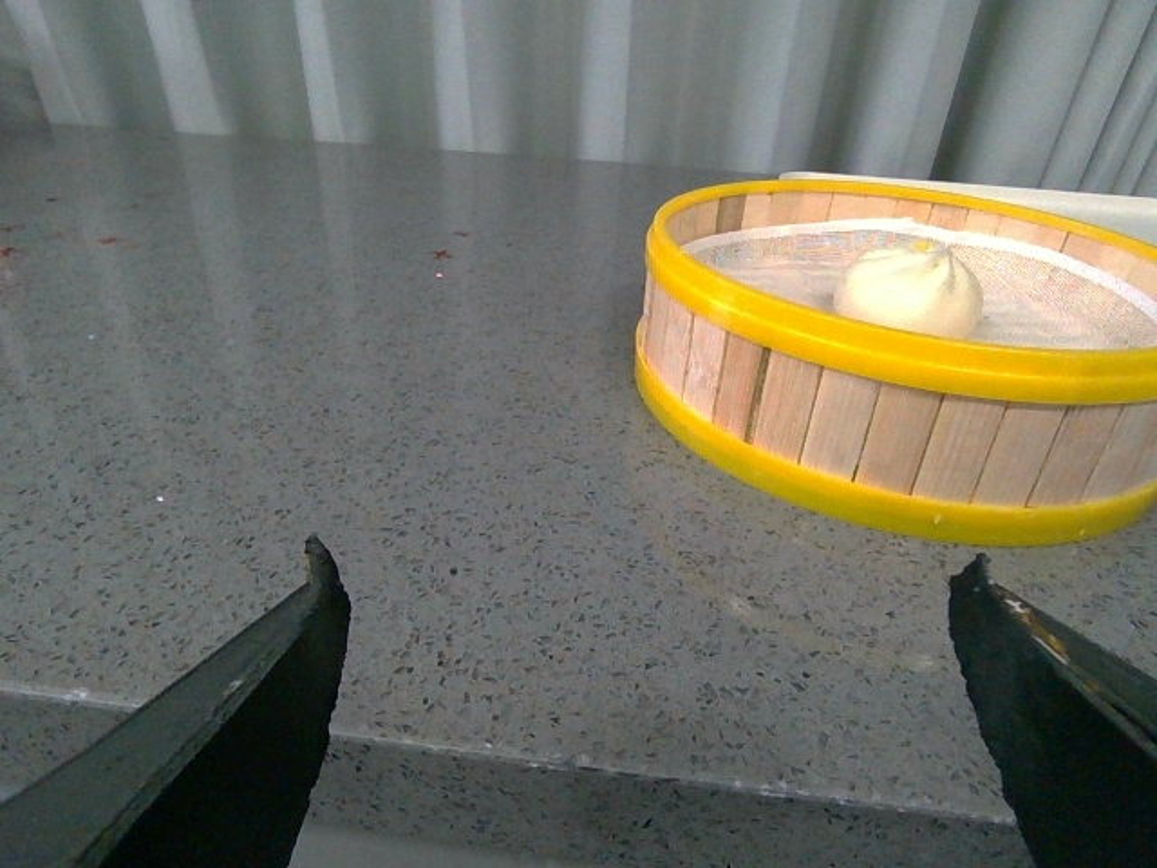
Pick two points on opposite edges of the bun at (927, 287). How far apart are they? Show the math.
True size ≈ 5.4 cm
Opposite edges: (846, 271), (983, 298)
Apparent size = √((983 - 846)² + (298 - 271)²) = 140 px
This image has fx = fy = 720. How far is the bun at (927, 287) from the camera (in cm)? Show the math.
Distance from the camera = focal length · true size / apparent size = 720 · 5.4 / 140 = 27.8 cm
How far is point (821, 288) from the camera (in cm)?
35.2
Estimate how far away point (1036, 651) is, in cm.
8.2
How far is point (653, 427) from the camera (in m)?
0.287
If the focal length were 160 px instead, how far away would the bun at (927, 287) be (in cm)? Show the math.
Distance from the camera = focal length · true size / apparent size = 160 · 5.4 / 140 = 6.2 cm
